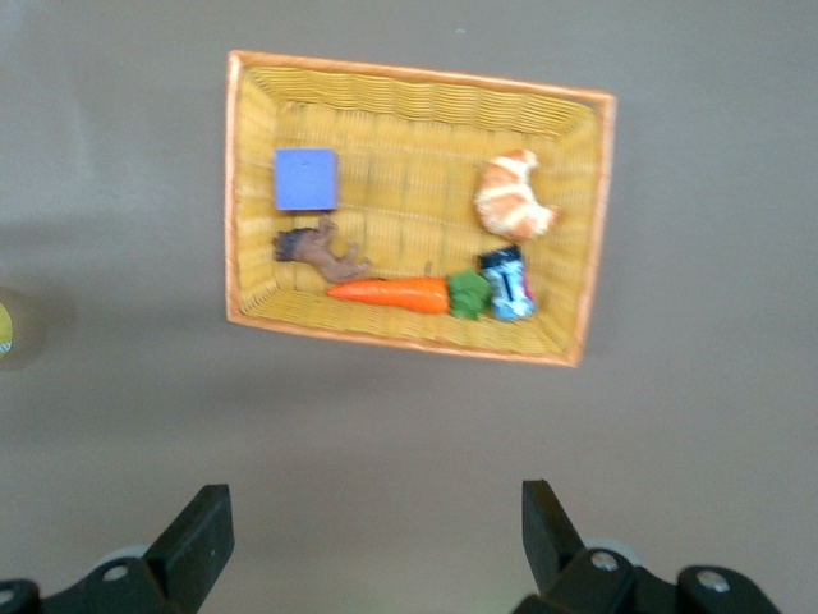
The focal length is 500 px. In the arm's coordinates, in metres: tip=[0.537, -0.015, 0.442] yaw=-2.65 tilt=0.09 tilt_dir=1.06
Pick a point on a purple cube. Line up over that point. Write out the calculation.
Purple cube: pixel (304, 172)
Where the gripper would land: (424, 303)
Offset right in the image ≈ -0.121 m
Offset up in the image ≈ 0.144 m
Image right, in the arm's axes = (cos(yaw), sin(yaw)) = (cos(-2.65), sin(-2.65)) = (-0.882, -0.472)
Image up, in the arm's axes = (-sin(yaw), cos(yaw)) = (0.472, -0.882)
Move = offset right × image right + offset up × image up = -0.121 × (-0.882, -0.472) + 0.144 × (0.472, -0.882) = (0.175, -0.070) m
Target = tip + move = (0.537, -0.015) + (0.175, -0.070) = (0.712, -0.085) m
Length of the move = √(0.175² + (-0.070)²) = 0.188 m
Lined up to begin with (within 0.02 m)? 0.188 ≥ 0.02, so no
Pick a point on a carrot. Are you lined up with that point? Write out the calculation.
Carrot: pixel (424, 294)
Where the gripper would land: (424, 303)
Offset right in the image ≈ 0.001 m
Offset up in the image ≈ 0.010 m
Image right, in the arm's axes = (cos(yaw), sin(yaw)) = (cos(-2.65), sin(-2.65)) = (-0.882, -0.472)
Image up, in the arm's axes = (-sin(yaw), cos(yaw)) = (0.472, -0.882)
Move = offset right × image right + offset up × image up = 0.001 × (-0.882, -0.472) + 0.010 × (0.472, -0.882) = (0.004, -0.009) m
Target = tip + move = (0.537, -0.015) + (0.004, -0.009) = (0.541, -0.024) m
Length of the move = √(0.004² + (-0.009)²) = 0.010 m
Lined up (within 0.02 m)? 0.010 < 0.02, so yes
